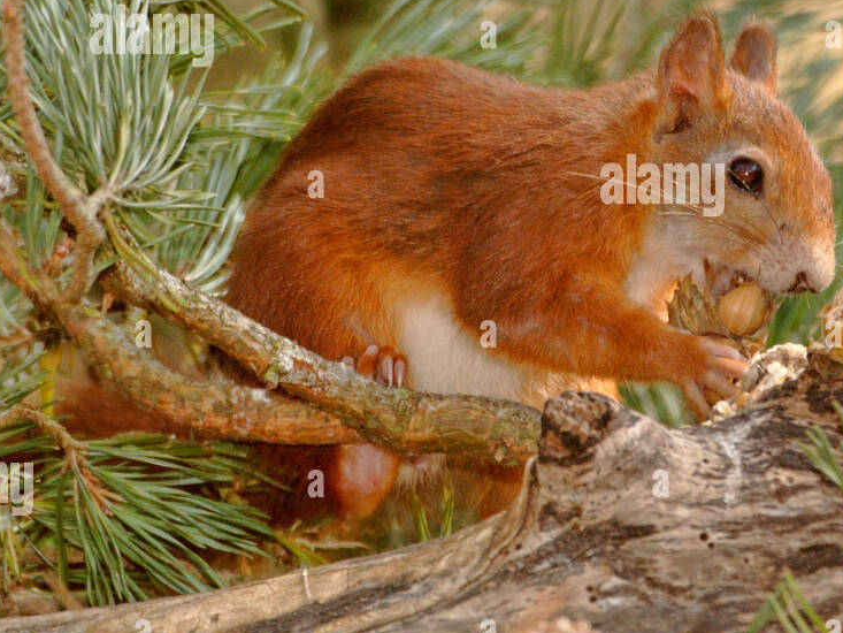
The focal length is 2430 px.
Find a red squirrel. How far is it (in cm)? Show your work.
Pixel: (527, 235)
Opposite edges: (235, 307), (818, 159)
Size in pixels = √((818 - 235)² + (307 - 159)²) = 601 px
True size ≈ 19.9 cm
Distance from the camera = focal length · true size / size in pixels = 2430 · 19.9 / 601 = 80.5 cm
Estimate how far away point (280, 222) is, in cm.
79.3
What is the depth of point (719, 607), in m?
0.588
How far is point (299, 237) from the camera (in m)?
0.788
